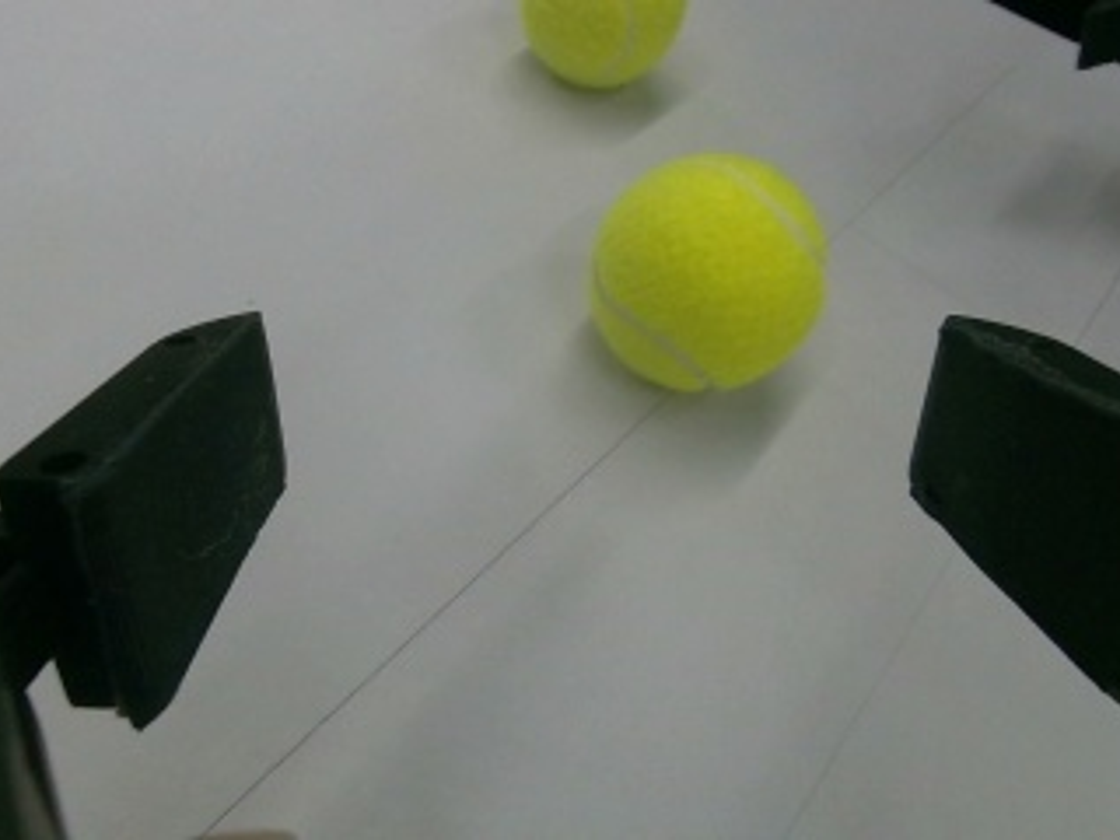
Could you estimate how far the tennis ball at (712, 250) is from the camera?
a: 11.1cm b: 18.8cm c: 6.5cm d: 31.9cm

b

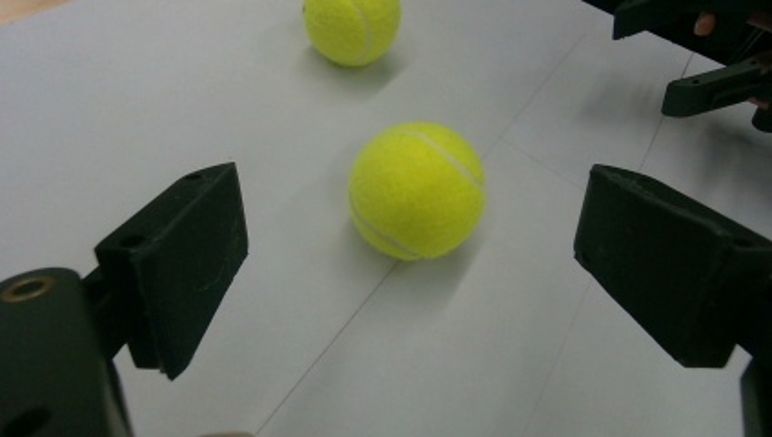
Could you estimate how far the tennis ball at (416, 177) is from the camera?
a: 4.9cm b: 16.5cm c: 9.0cm

b

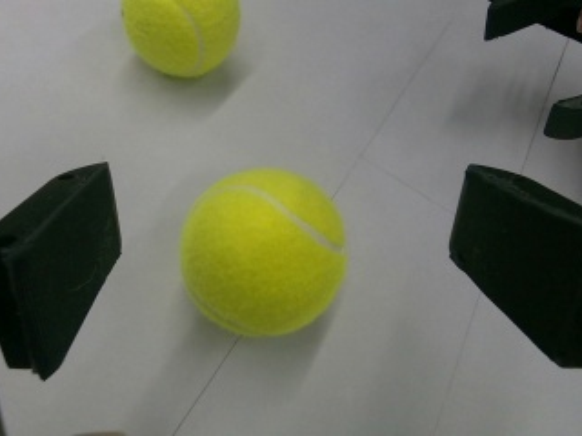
Could you estimate how far the tennis ball at (264, 238) is from the camera?
a: 24.9cm b: 47.5cm c: 13.1cm d: 90.5cm

c

